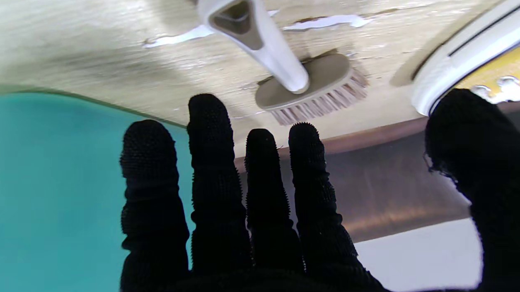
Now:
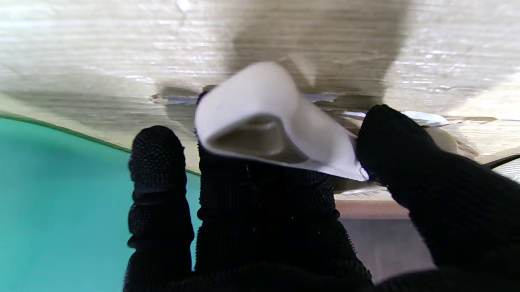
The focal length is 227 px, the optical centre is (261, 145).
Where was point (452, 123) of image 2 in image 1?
[370, 21]
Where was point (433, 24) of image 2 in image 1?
out of view
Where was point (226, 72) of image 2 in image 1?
[193, 7]
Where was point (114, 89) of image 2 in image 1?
[115, 41]
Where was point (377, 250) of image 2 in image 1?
[365, 174]
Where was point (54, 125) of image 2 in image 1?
[70, 93]
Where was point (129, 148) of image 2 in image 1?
[131, 107]
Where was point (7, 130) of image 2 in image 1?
[36, 101]
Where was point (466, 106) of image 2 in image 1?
[371, 2]
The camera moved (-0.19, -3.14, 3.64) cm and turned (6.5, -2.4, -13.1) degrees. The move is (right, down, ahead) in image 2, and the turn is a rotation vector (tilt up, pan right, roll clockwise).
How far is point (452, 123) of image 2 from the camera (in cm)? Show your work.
Same point in image 1: (370, 21)
Lens distortion: small
Without the rotation = (370, 21) rotated by (-6.5, 2.4, 13.1) degrees = (398, 78)
Parallax in x = 398 − 452 = -54 px
Pixels from centre = 398 − 261 = 137 px
Depth = (focal length × move right − pixels from centre × move ahead) ÷ parallax = (227 × (-0.19) − 137 × 3.64) ÷ (-54) = (-43.13 − 498.68) ÷ (-54) = -541.81 ÷ (-54) = 10.0 cm
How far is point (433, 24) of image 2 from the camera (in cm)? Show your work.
Same point in image 1: out of view, so can't triangulate
Estimated depth ≈ 5.2 cm
